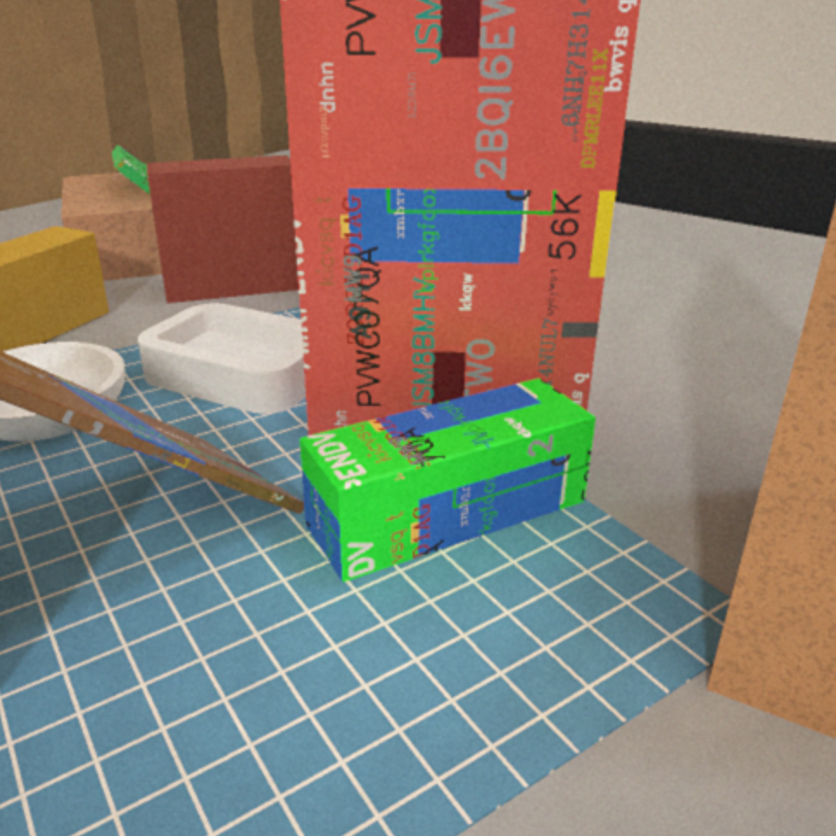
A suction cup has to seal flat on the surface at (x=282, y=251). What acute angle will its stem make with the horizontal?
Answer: 0 deg
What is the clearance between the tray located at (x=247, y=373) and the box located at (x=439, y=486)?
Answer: 8 centimeters
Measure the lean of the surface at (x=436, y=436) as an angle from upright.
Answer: 90 deg
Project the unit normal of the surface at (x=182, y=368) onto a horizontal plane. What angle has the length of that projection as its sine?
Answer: 90 deg
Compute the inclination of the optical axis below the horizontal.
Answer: 30 deg
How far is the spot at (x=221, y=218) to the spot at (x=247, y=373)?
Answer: 14 centimeters
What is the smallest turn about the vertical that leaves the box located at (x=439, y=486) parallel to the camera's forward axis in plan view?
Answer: 62 deg
